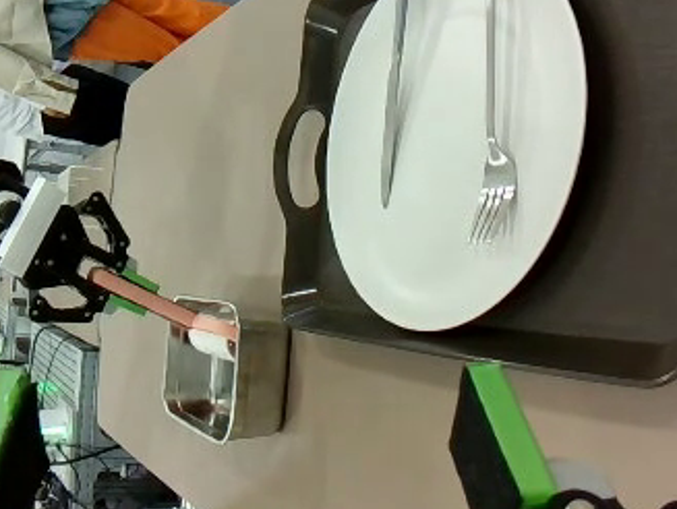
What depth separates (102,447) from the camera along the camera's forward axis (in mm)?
2094

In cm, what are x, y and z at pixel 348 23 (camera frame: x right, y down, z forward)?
(1.1, -19.6, 62.2)

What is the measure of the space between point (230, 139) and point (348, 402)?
1.251ft

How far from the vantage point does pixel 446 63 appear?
1.619 ft

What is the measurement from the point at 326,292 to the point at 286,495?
0.621 ft

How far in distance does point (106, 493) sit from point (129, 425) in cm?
142.3

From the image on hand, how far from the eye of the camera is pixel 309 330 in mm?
593

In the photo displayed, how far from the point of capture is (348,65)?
0.58 meters

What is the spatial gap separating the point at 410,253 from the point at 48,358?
7.893 feet

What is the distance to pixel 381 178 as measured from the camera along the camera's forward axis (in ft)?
1.77

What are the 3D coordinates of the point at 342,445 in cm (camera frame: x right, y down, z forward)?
(0.5, 15.2, 58.4)

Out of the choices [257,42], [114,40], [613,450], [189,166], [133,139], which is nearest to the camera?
[613,450]

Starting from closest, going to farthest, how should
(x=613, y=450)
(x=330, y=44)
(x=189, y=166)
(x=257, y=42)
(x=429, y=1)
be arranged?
(x=613, y=450) < (x=429, y=1) < (x=330, y=44) < (x=257, y=42) < (x=189, y=166)

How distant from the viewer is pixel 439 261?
0.48 m

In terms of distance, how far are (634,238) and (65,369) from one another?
7.362 ft

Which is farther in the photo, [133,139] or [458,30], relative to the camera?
[133,139]

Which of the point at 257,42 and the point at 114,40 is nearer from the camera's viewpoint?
the point at 257,42

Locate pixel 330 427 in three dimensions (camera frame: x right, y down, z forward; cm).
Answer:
(-0.5, 14.0, 60.2)

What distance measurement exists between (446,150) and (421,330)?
0.12 meters

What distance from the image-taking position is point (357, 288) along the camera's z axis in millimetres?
538

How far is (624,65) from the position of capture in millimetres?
385

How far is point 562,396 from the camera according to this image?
15.98 inches

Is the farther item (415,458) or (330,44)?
(330,44)
